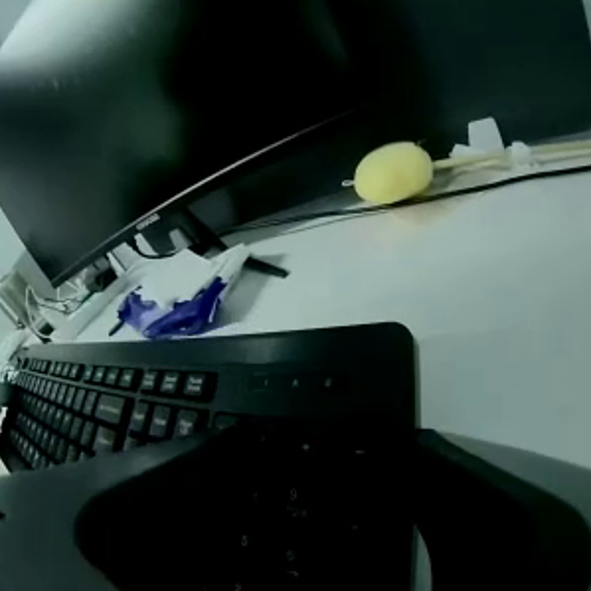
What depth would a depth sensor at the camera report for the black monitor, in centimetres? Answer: 23.7 cm
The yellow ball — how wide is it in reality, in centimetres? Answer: 8.2 cm
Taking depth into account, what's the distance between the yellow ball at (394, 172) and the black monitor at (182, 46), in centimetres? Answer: 26.0 cm
